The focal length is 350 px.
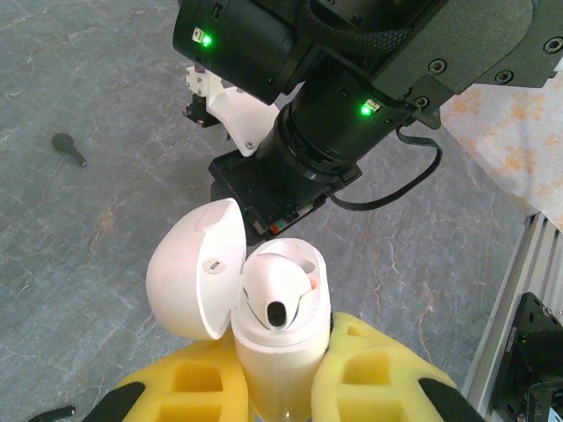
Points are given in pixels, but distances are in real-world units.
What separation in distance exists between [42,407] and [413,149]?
53.1 centimetres

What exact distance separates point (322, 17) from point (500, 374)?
451 mm

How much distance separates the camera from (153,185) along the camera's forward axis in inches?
12.56

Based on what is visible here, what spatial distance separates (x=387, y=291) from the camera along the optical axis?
0.387 metres

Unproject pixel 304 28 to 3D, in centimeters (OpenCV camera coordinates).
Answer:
(1.2, -8.0, 15.0)

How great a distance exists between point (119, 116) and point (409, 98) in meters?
0.286

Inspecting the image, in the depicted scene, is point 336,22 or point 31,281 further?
point 31,281

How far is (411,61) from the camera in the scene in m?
0.131

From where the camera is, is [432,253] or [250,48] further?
[432,253]

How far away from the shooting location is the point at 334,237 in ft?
1.269

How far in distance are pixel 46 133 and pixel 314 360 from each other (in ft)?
1.059

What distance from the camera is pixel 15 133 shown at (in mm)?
285

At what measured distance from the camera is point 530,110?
1.878 ft

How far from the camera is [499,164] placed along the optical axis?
2.108 feet

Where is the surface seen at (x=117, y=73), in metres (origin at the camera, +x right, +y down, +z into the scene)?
(-0.166, -0.144, 0.356)

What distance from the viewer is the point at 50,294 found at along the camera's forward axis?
0.807ft

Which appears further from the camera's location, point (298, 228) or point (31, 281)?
point (298, 228)

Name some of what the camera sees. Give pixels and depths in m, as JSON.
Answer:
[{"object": "black earbud", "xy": [68, 148], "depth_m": 0.294}, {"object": "white charging case", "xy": [280, 338], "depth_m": 0.064}]
